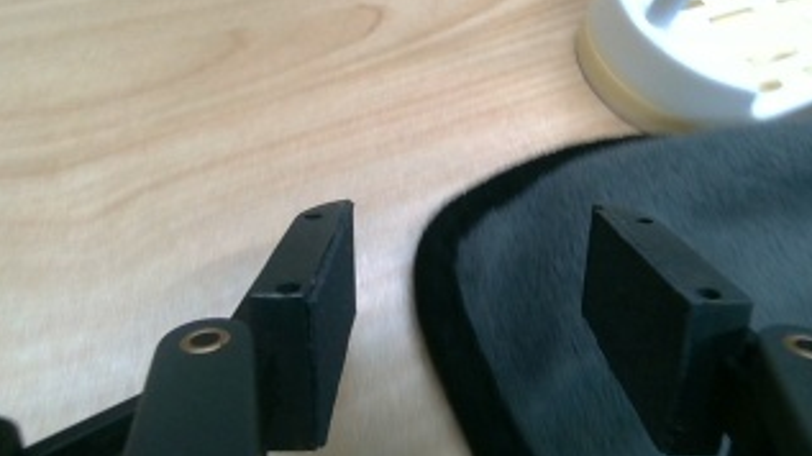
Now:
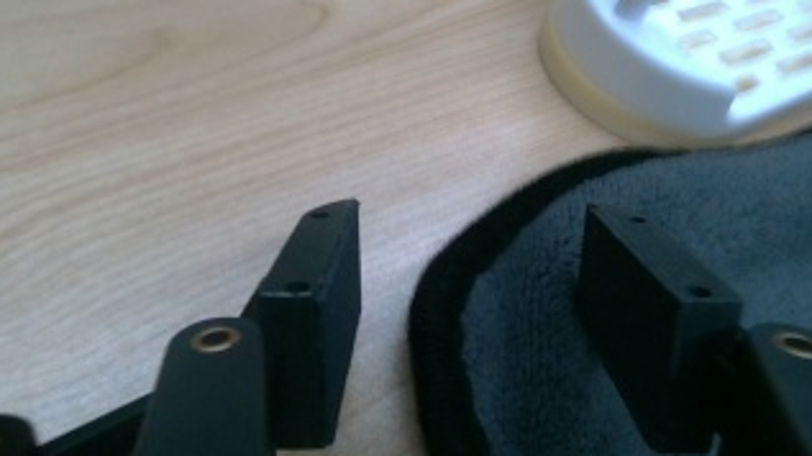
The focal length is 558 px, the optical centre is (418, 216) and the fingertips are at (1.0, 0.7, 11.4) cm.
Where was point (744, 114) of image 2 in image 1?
[765, 113]
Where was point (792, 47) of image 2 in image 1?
out of view
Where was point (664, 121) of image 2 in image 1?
[688, 119]
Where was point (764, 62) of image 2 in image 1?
[790, 65]
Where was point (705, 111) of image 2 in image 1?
[727, 110]
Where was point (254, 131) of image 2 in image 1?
[319, 122]
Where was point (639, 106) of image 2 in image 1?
[665, 105]
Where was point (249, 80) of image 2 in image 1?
[314, 76]
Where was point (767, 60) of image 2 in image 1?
[793, 62]
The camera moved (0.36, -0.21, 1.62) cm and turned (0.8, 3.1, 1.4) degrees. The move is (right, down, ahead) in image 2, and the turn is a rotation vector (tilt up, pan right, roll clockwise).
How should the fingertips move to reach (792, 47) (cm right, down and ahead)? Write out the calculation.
Same point in image 1: out of view, so can't triangulate
Estimated depth ≈ 16.4 cm
Right of the camera = (x - centre x) · depth / focal length = (792 - 418) · 16.4 / 558 = 11.0 cm
Down from the camera = (y - centre y) · depth / focal length = (47 - 216) · 16.4 / 558 = -5.0 cm
From the fingertips = (right, down, depth) - fingertips = (11.0, -5.0, 16.4) - (1.0, 0.7, 11.4) = (10.0, -5.7, 5.0) cm
If I closed now, would that point be between the fingertips? no
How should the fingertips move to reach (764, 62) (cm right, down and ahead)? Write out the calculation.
Same point in image 1: (790, 65)
Lens distortion: small
With the camera's turn undone = (790, 65) rotated by (-0.8, -3.1, -1.4) degrees = (743, 70)
Disparity in x = 743 - 764 = -21 px
Pixels from centre = 743 - 418 = 325 px
Depth = (focal length · move right - pixels from centre · move ahead) / disparity = (558 · 0.36 - 325 · 1.62) / (-21) = (200.88 - 526.5) / (-21) = -325.62 / (-21) = 15.5 cm
Right of the camera = (x - centre x) · depth / focal length = (764 - 418) · 15.5 / 558 = 9.6 cm
Down from the camera = (y - centre y) · depth / focal length = (62 - 216) · 15.5 / 558 = -4.3 cm
From the fingertips = (right, down, depth) - fingertips = (9.6, -4.3, 15.5) - (1.0, 0.7, 11.4) = (8.6, -5.0, 4.1) cm
If I closed now, would that point be between the fingertips? no
